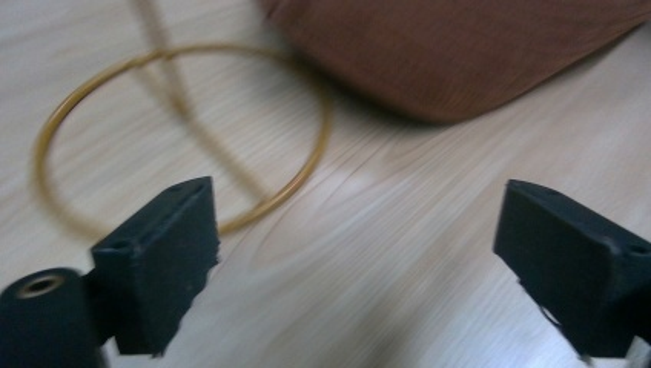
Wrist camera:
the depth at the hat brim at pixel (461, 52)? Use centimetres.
18.1
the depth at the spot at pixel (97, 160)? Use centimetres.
18.0
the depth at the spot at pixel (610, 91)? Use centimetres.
21.8
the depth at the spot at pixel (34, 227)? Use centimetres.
15.4
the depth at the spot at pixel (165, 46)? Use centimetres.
25.0
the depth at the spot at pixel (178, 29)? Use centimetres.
26.4
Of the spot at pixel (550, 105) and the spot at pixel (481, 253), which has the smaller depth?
spot at pixel (481, 253)
